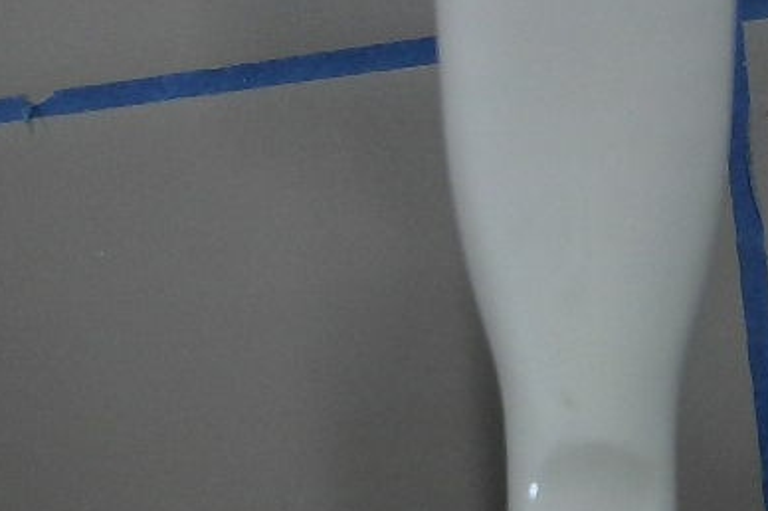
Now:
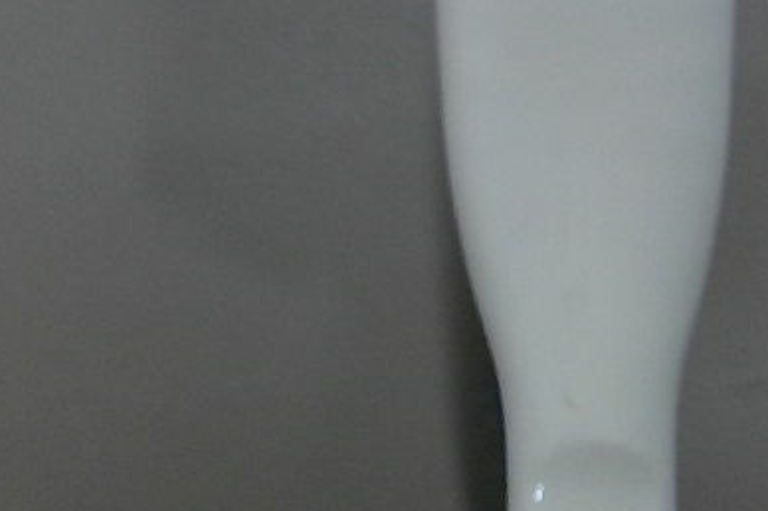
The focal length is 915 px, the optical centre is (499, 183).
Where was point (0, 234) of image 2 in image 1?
[346, 339]
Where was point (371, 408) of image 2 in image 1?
hidden
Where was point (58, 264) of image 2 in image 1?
[392, 364]
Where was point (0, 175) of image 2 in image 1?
[347, 290]
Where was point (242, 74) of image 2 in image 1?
hidden
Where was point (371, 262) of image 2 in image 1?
hidden
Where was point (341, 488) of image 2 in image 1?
out of view
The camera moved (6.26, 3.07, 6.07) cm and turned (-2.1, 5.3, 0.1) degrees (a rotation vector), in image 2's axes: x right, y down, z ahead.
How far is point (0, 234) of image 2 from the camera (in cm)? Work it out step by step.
Match in image 1: (346, 339)
Lens distortion: small
Without the rotation = (346, 339) rotated by (2.1, -5.3, -0.1) degrees = (259, 308)
Parallax in x = 259 - 0 = 259 px
Pixels from centre = 259 - 499 = -240 px
Depth = (focal length * move right - pixels from centre * move ahead) / parallax = (915 * 6.26 - (-240) * 6.07) / 259 = (5727.9 - (-1456.8)) / 259 = 7184.7 / 259 = 27.7 cm
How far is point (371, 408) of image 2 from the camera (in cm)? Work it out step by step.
Match in image 1: hidden, so can't triangulate
Estimated depth ~ 27.5 cm
